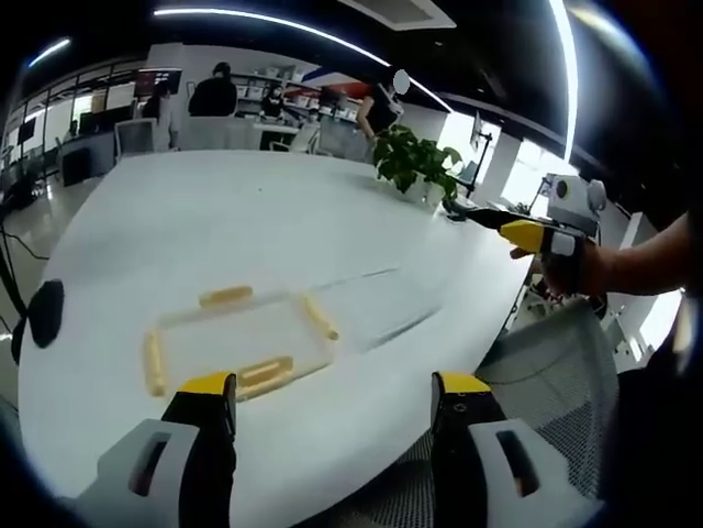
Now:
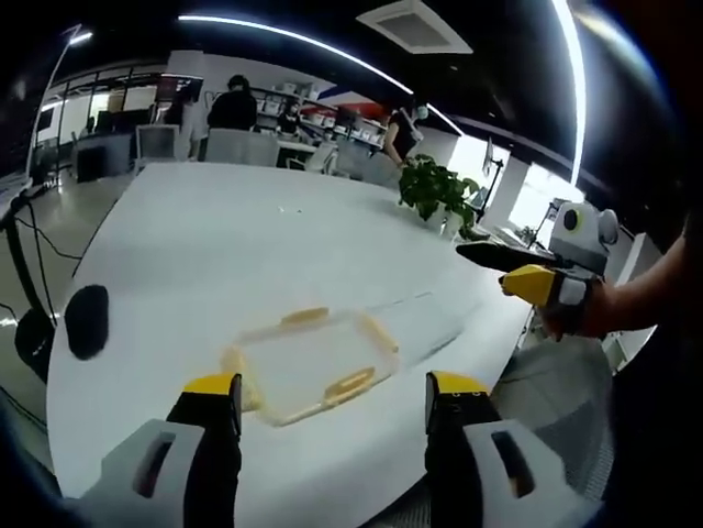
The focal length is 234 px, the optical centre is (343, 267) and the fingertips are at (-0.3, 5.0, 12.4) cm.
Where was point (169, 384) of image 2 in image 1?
[112, 370]
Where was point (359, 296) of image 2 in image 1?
[318, 273]
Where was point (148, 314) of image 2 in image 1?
[98, 302]
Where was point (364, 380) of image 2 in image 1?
[276, 371]
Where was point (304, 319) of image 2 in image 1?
[226, 300]
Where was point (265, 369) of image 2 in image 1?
[180, 355]
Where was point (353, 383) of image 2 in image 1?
[259, 375]
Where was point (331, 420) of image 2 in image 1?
[250, 414]
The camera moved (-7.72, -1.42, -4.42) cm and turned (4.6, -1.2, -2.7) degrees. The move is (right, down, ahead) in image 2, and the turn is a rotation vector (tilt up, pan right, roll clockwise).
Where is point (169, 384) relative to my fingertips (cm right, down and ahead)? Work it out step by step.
Same point in image 1: (112, 370)
Lens distortion: too large to triangulate
Depth by eye: about 15.4 cm
Right of the camera: about -16.5 cm
Down from the camera: about 11.1 cm
From the fingertips = (right, down, depth) - fingertips = (-16.5, 11.1, 15.4) - (-0.3, 5.0, 12.4) = (-16.2, 6.1, 3.0) cm
Would the fingertips close on that exact spot? no
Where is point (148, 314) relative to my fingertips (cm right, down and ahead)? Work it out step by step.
Same point in image 1: (98, 302)
Lens distortion: too large to triangulate
Depth by eye: about 20.4 cm
Right of the camera: about -23.4 cm
Down from the camera: about 5.6 cm
From the fingertips = (right, down, depth) - fingertips = (-23.4, 5.6, 20.4) - (-0.3, 5.0, 12.4) = (-23.1, 0.6, 8.0) cm
Would the fingertips close on that exact spot? no
